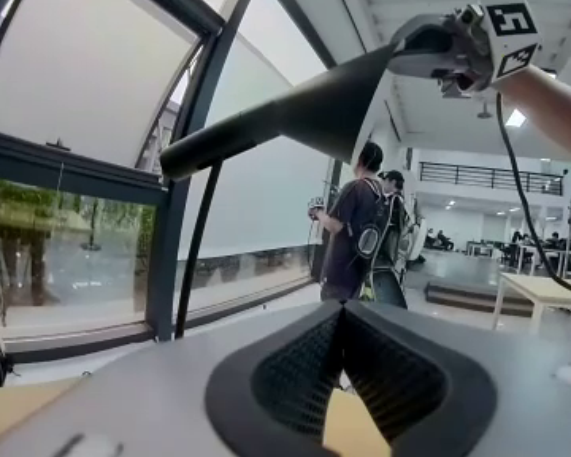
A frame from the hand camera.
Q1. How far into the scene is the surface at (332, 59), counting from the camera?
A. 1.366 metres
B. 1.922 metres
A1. B

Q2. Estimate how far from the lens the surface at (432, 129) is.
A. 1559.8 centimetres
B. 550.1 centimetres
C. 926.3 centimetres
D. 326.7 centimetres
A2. D

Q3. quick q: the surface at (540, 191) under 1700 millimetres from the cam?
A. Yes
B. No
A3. B

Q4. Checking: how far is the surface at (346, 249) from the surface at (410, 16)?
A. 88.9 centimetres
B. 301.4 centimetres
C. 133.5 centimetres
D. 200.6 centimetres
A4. D

